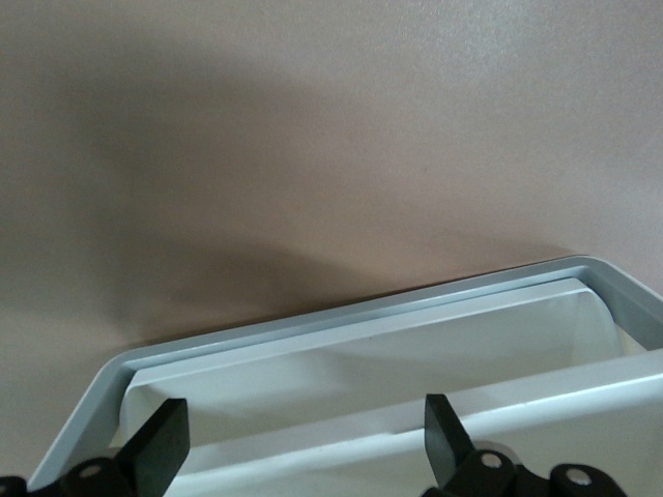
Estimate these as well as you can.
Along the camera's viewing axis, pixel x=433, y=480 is 174 mm out.
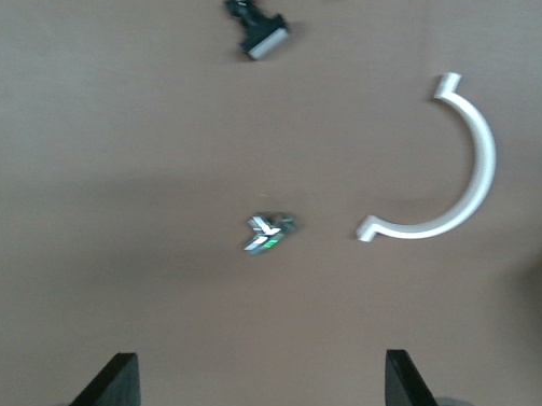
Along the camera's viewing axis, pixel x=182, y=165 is 462 mm out.
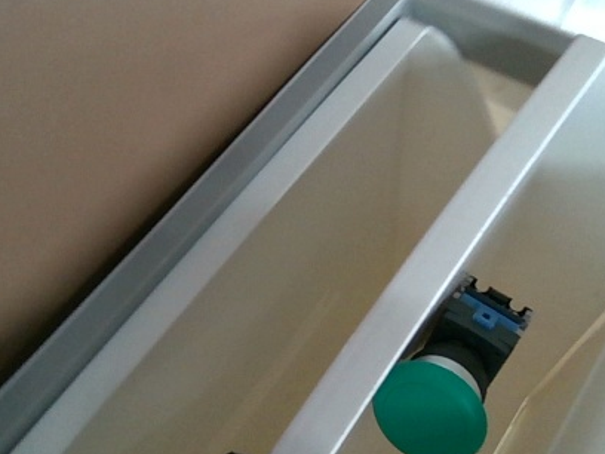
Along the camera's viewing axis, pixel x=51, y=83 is 128 mm out.
